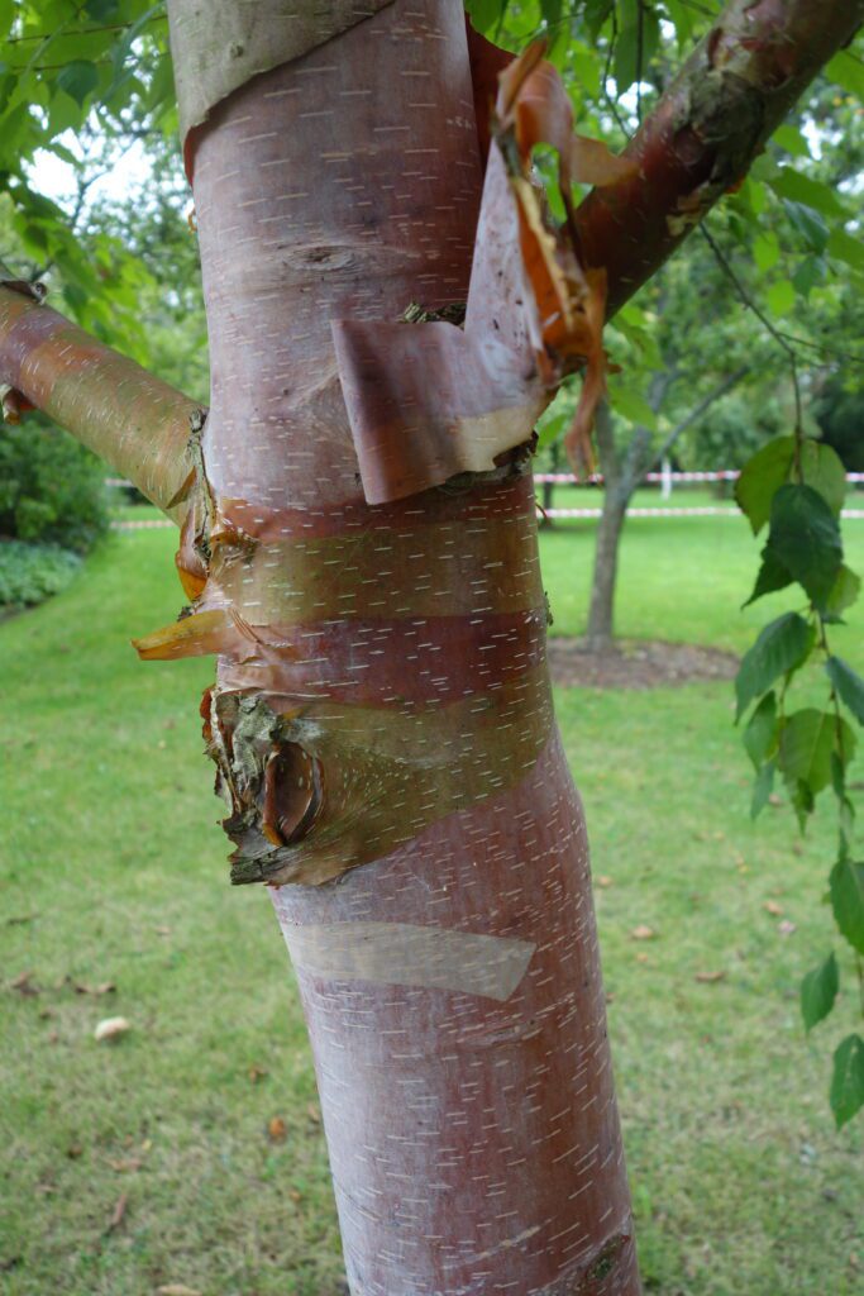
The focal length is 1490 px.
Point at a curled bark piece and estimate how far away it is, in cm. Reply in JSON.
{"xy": [506, 315], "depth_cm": 63.4}
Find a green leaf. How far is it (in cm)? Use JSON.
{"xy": [806, 541], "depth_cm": 79.5}
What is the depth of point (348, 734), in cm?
66.7
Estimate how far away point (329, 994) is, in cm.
68.0
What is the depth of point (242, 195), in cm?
66.7
